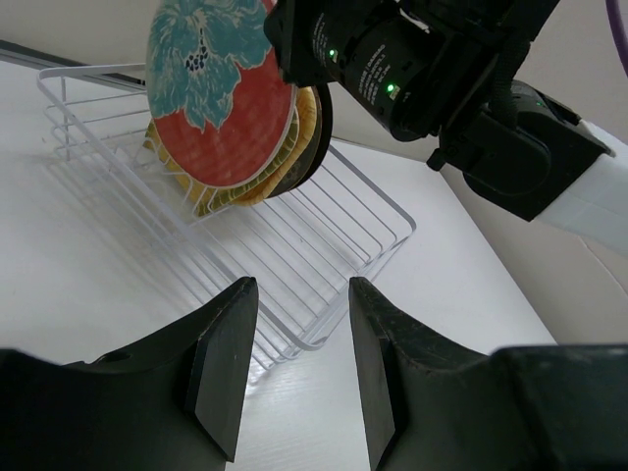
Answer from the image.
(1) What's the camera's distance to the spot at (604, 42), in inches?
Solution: About 30 inches.
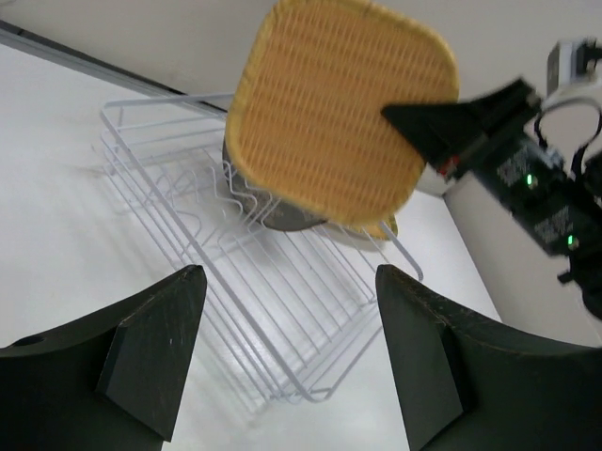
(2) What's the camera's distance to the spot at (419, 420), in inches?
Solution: About 4 inches.
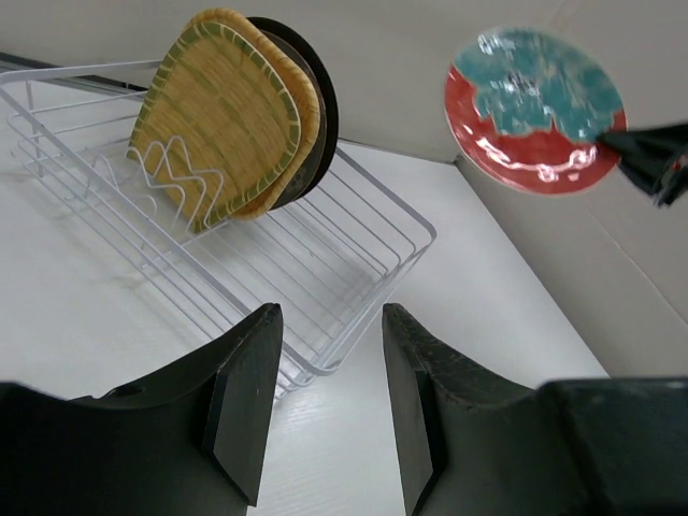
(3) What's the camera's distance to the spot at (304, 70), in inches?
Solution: About 18 inches.
